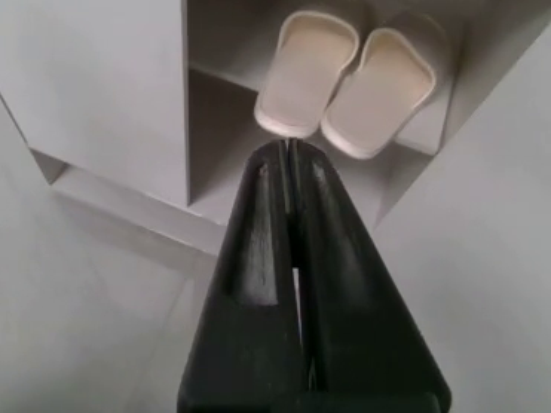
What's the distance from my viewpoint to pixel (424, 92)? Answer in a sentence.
Measured from the camera, pixel (424, 92) is 16.1 in away.
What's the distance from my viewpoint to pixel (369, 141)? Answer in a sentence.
Measured from the camera, pixel (369, 141) is 15.5 in away.
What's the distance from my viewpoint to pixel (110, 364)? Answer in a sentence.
Measured from the camera, pixel (110, 364) is 24.7 in away.
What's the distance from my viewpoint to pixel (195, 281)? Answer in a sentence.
Measured from the camera, pixel (195, 281) is 26.4 in away.
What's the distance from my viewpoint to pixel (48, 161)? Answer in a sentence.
Measured from the camera, pixel (48, 161) is 25.9 in away.
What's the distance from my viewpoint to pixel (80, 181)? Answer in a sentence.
Measured from the camera, pixel (80, 181) is 27.5 in away.
